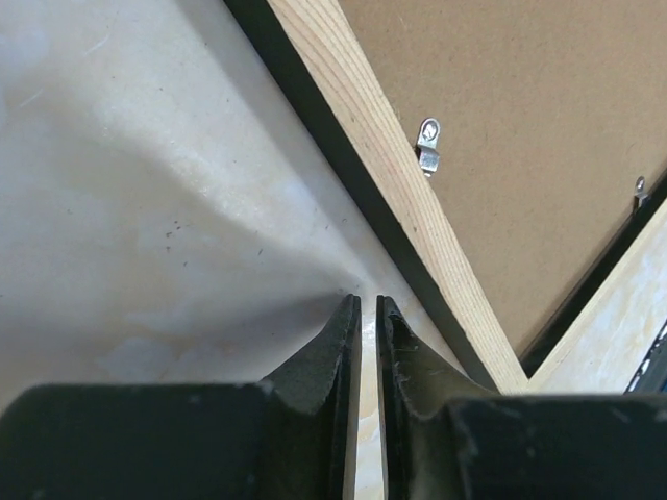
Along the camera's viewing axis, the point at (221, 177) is 11.8 centimeters out.
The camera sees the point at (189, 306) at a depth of 12.4 centimeters.
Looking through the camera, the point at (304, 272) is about 14.0 centimeters away.
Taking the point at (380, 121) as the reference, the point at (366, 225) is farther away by 3.3 centimeters.
